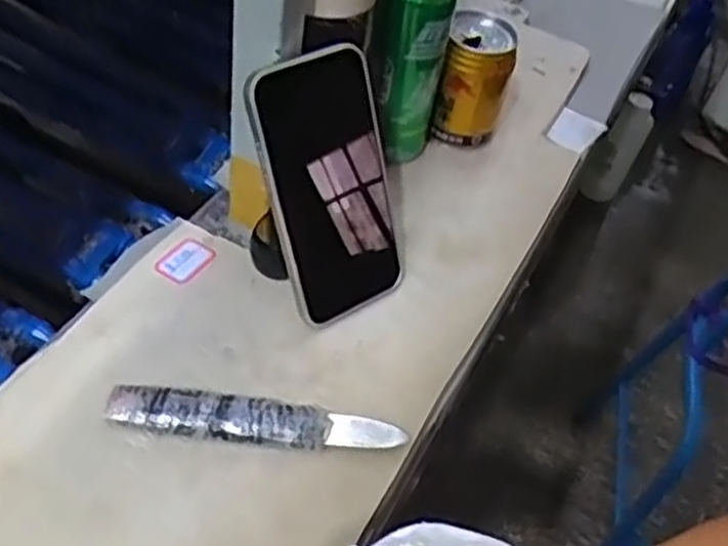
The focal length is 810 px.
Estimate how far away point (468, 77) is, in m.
0.623
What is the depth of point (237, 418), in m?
0.455
